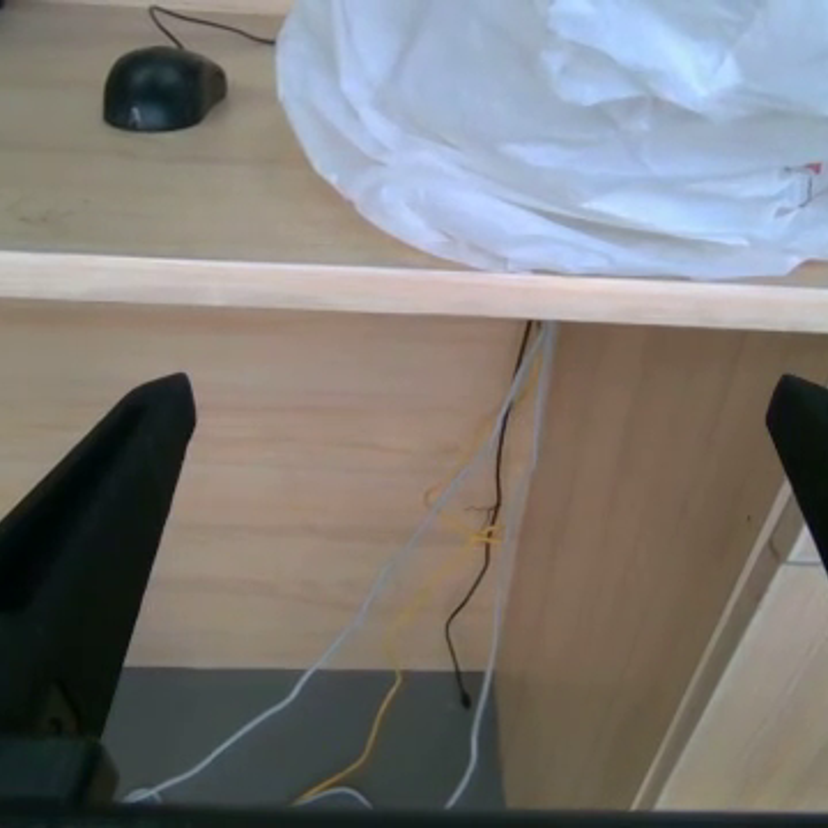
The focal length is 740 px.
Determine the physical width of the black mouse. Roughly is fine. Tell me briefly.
7 cm wide.

